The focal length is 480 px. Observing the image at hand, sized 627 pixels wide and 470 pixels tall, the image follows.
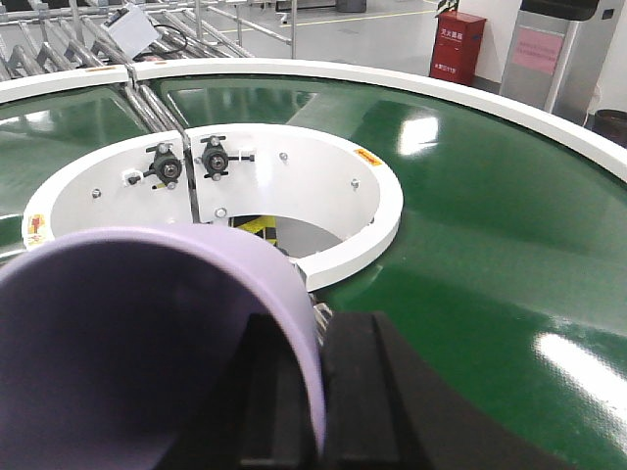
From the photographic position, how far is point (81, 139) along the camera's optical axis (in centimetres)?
111.5

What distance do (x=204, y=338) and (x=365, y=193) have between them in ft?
2.674

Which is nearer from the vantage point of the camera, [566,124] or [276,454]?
[276,454]

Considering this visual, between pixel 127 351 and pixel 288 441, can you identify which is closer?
pixel 288 441

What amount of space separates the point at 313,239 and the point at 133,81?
75.0 cm

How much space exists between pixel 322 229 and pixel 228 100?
0.472m

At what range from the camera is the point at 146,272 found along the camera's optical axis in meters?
0.158

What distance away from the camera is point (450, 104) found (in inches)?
54.84

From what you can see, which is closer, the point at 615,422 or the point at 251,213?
the point at 615,422

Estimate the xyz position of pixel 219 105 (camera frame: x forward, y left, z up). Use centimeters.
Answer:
(133.2, 25.6, 31.3)

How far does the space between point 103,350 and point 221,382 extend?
0.239 feet

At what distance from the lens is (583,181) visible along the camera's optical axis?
101.9cm

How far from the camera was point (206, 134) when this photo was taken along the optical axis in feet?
3.538

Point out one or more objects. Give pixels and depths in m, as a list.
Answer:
- purple cup (148, 323): 0.168 m

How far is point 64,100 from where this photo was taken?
4.312 feet

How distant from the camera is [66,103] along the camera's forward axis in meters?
1.295

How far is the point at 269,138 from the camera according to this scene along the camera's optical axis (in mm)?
1104

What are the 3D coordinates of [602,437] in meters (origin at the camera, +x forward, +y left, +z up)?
(0.522, -0.309, -0.234)
